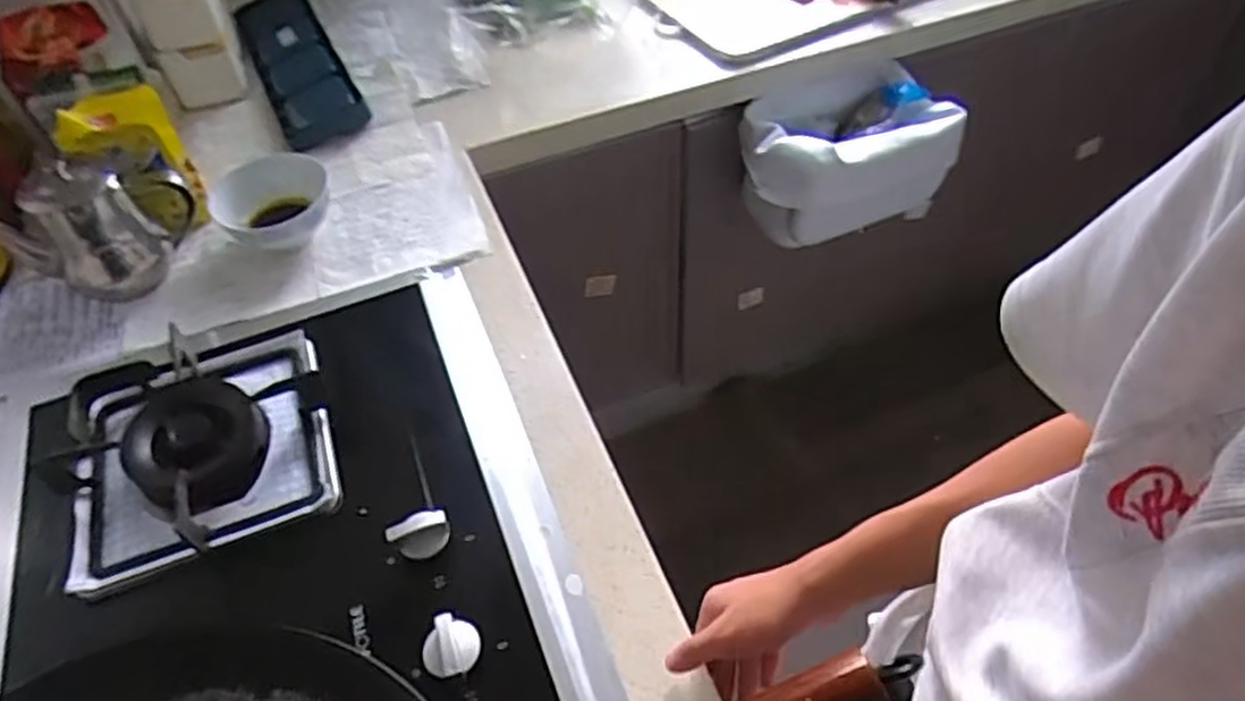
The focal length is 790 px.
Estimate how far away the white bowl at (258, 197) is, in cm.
87.1
